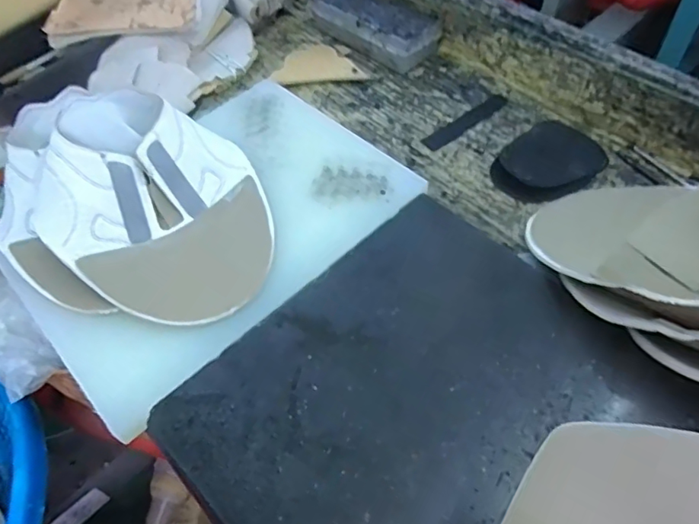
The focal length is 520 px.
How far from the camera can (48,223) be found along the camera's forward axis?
1.507 feet

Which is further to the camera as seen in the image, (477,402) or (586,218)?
(586,218)

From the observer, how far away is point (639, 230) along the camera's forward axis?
17.65 inches

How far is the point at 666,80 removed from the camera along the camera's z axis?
0.50m

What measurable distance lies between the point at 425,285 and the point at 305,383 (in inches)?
5.00

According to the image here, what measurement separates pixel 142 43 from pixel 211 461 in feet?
1.70

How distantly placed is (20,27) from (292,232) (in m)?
0.52

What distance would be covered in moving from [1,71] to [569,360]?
0.77 m

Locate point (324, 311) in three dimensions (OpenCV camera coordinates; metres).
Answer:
(-0.020, 0.040, 0.428)

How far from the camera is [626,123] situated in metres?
0.55

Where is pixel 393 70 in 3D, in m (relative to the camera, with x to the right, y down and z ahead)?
(0.055, -0.242, 0.658)

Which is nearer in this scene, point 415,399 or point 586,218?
point 415,399

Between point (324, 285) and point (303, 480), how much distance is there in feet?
0.52

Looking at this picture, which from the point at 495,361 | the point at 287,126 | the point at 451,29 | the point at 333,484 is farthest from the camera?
the point at 451,29

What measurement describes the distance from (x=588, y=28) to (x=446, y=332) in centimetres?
172.5

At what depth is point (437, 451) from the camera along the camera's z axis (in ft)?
1.16

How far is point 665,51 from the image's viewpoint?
5.104 feet

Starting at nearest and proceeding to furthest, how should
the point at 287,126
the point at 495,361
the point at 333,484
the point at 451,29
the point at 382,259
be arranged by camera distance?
the point at 333,484 → the point at 495,361 → the point at 382,259 → the point at 287,126 → the point at 451,29

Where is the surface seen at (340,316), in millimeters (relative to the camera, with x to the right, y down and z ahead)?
(-7, 44, 423)

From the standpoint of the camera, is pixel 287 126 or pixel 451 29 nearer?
pixel 287 126

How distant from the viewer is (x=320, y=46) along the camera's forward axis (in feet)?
2.27

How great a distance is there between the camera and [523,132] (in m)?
0.57

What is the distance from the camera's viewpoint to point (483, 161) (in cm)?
55.9
